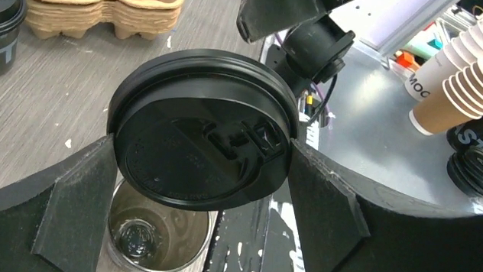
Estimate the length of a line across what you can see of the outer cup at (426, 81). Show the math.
Real size ≈ 10.7 cm
Edges: (411, 96), (450, 60)
Apparent size = √((450 − 411)² + (96 − 60)²) = 53 px
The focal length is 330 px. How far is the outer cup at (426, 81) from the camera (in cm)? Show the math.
Distance = focal length × real size / apparent size = 330 × 10.7 / 53 = 66.6 cm
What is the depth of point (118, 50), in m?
0.479
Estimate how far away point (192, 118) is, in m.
0.129
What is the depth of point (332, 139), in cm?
55.0
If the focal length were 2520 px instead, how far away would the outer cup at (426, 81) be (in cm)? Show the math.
Distance = focal length × real size / apparent size = 2520 × 10.7 / 53 = 508.8 cm
